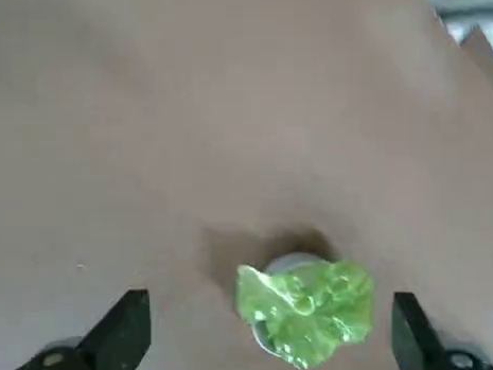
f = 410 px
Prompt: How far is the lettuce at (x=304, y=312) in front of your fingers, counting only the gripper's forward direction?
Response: 240 mm

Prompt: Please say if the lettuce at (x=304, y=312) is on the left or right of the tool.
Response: right

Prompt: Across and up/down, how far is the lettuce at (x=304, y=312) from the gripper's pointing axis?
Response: 13 mm right; 129 mm down

